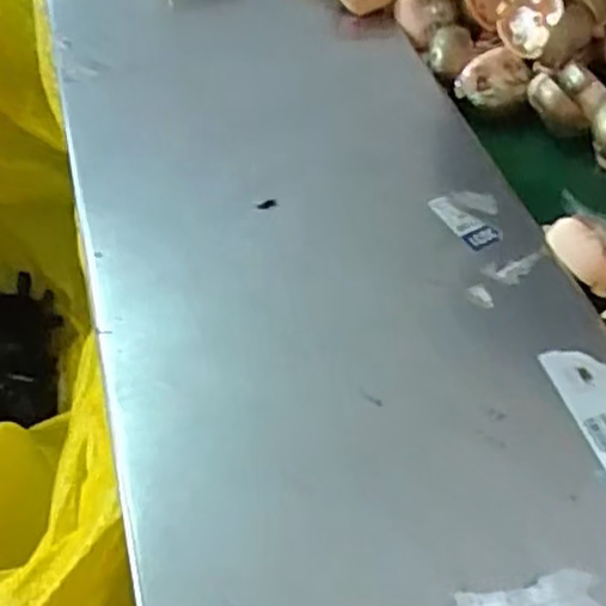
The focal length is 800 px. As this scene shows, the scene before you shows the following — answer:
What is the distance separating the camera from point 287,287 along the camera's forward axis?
0.413 m

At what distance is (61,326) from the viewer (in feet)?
3.032

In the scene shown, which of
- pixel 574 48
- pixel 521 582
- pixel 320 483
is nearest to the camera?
pixel 521 582

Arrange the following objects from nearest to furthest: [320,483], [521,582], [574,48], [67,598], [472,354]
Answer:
[521,582]
[320,483]
[472,354]
[67,598]
[574,48]

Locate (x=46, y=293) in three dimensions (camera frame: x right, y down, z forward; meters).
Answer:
(-0.301, -0.012, 0.966)

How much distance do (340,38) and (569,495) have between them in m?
0.363

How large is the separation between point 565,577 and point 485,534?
0.112 feet

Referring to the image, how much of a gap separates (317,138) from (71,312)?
0.553 meters

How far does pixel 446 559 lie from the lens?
324 mm

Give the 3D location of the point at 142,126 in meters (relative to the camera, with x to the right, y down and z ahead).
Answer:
(-0.105, -0.116, 0.527)

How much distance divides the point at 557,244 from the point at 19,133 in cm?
63.2

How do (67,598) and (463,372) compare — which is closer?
(463,372)

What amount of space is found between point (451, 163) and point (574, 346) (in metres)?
0.137

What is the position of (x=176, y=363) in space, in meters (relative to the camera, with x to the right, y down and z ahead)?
(-0.061, 0.029, 0.394)

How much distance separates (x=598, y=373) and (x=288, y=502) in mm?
155

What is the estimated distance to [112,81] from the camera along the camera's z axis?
1.796 feet

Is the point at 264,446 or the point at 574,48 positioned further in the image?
the point at 574,48

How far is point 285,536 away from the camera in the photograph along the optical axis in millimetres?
338

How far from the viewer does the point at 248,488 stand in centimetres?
35.3

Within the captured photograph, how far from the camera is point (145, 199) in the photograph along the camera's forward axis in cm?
49.0

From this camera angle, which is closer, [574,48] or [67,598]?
[67,598]

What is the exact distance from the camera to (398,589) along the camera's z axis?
0.319 meters

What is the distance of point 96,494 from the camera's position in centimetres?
50.6
